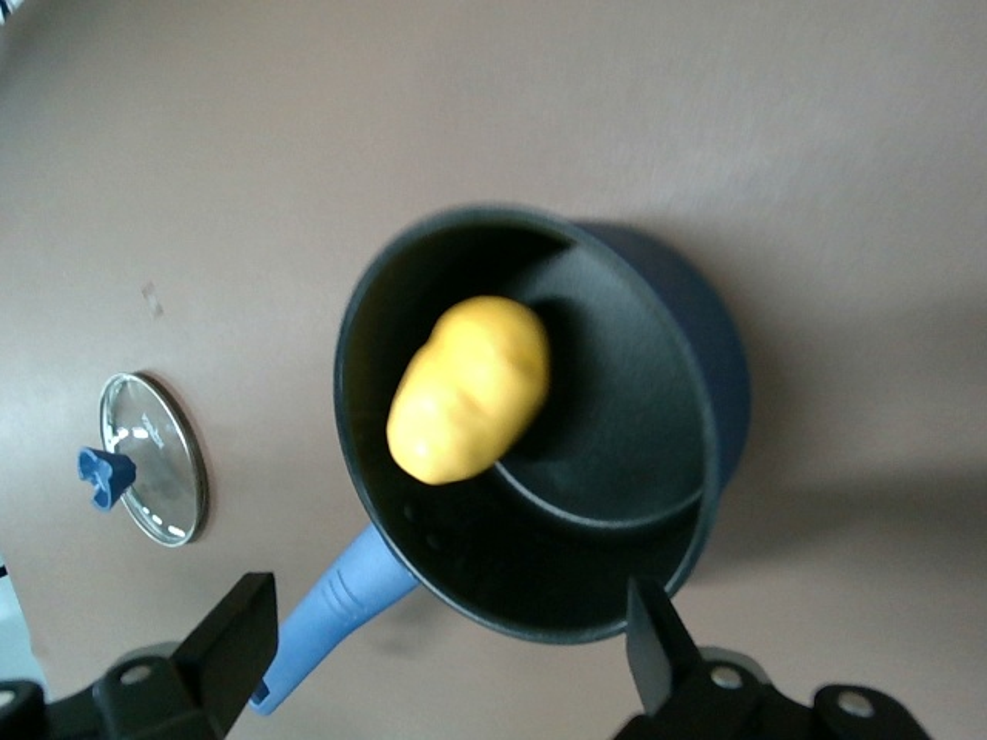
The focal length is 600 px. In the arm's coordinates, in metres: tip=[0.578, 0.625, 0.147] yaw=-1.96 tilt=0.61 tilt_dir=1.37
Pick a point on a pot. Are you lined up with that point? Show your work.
Pot: pixel (617, 447)
Spot straight below the gripper: (642, 444)
Offset right in the image ≈ -0.011 m
Offset up in the image ≈ -0.004 m
Image right, in the arm's axes = (cos(yaw), sin(yaw)) = (cos(-1.96), sin(-1.96)) = (-0.379, -0.925)
Image up, in the arm's axes = (-sin(yaw), cos(yaw)) = (0.925, -0.379)
Move = offset right * image right + offset up * image up = -0.011 * (-0.379, -0.925) + (-0.004) * (0.925, -0.379) = (0.000, 0.012) m
Target = tip + move = (0.578, 0.625) + (0.000, 0.012) = (0.578, 0.637) m
Length of the move = sqrt(0.000^2 + 0.012^2) = 0.012 m
Lined up (within 0.02 m)? 0.012 < 0.02, so yes
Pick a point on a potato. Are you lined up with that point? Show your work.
Potato: pixel (466, 390)
Spot straight below the gripper: (642, 444)
Offset right in the image ≈ -0.059 m
Offset up in the image ≈ 0.030 m
Image right, in the arm's axes = (cos(yaw), sin(yaw)) = (cos(-1.96), sin(-1.96)) = (-0.379, -0.925)
Image up, in the arm's axes = (-sin(yaw), cos(yaw)) = (0.925, -0.379)
Move = offset right * image right + offset up * image up = -0.059 * (-0.379, -0.925) + 0.030 * (0.925, -0.379) = (0.050, 0.043) m
Target = tip + move = (0.578, 0.625) + (0.050, 0.043) = (0.628, 0.668) m
Length of the move = sqrt(0.050^2 + 0.043^2) = 0.066 m
Lined up (within 0.02 m)? 0.066 >= 0.02, so no
